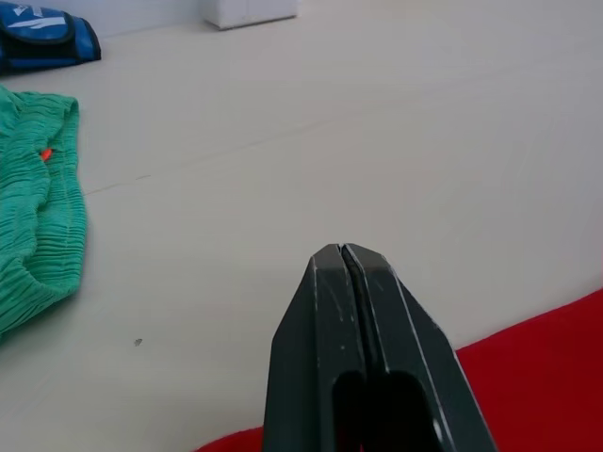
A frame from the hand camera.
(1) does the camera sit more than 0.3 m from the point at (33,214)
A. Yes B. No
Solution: B.
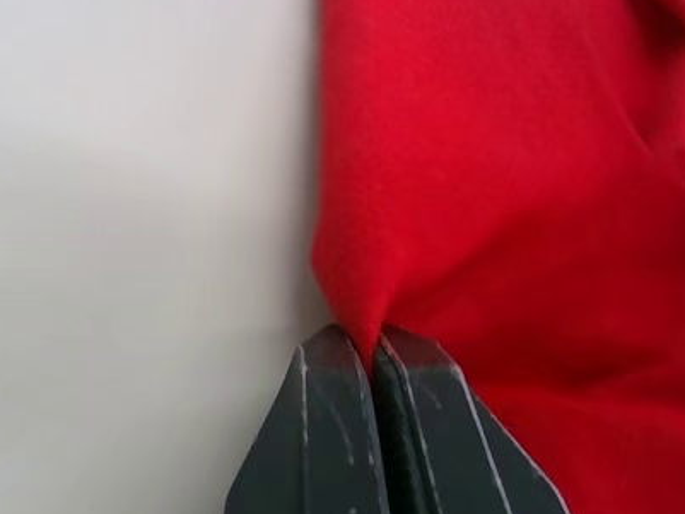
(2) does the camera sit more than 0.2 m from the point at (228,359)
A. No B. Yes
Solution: A.
